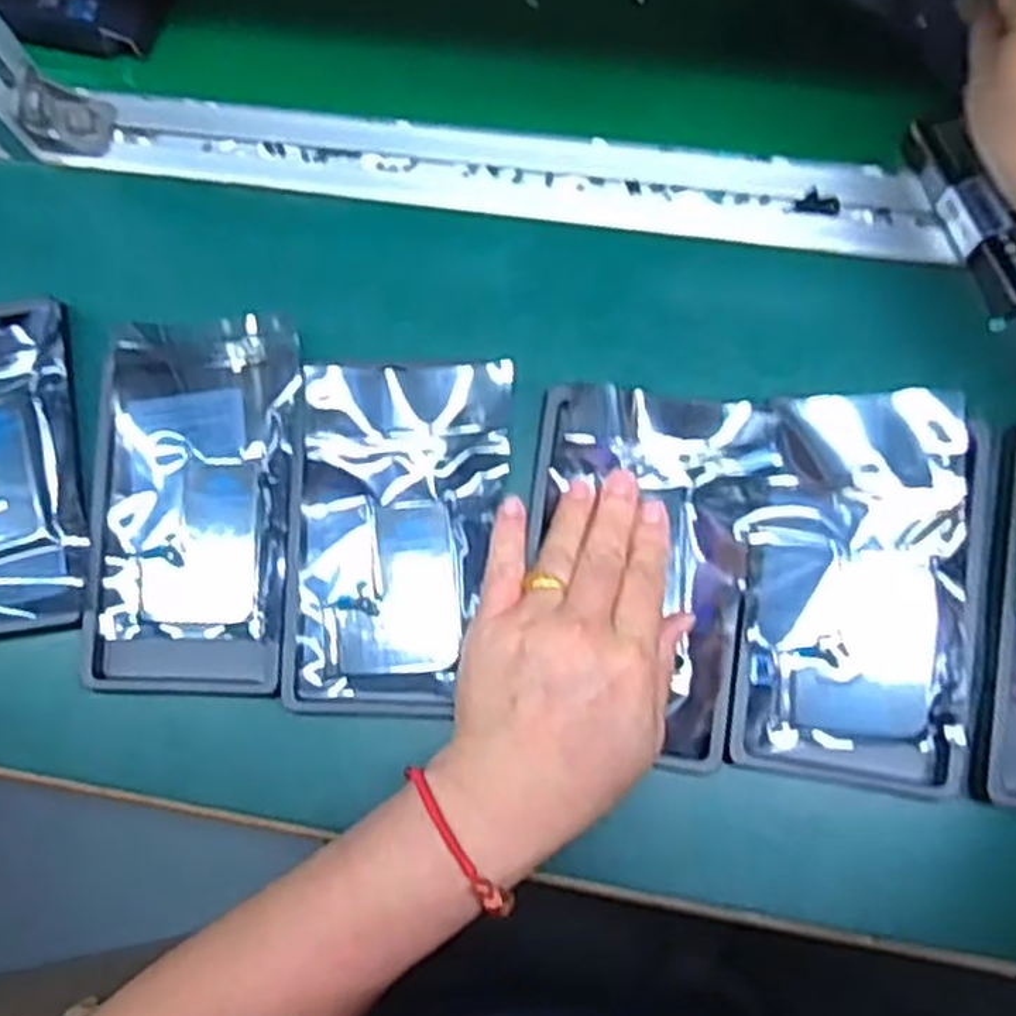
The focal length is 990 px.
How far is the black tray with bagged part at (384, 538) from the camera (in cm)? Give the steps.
Edges: (409, 366), (387, 713)
True size ≈ 15.7 cm
Apparent size = sqrt((409 - 387)^2 + (713 - 366)^2) = 348 px
Depth = focal length * true size / apparent size = 990 * 15.7 / 348 = 44.7 cm
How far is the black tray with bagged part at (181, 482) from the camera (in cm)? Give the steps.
Edges: (208, 326), (184, 693)
True size ≈ 16.9 cm
Apparent size = sqrt((208 - 184)^2 + (693 - 326)^2) = 368 px
Depth = focal length * true size / apparent size = 990 * 16.9 / 368 = 45.5 cm
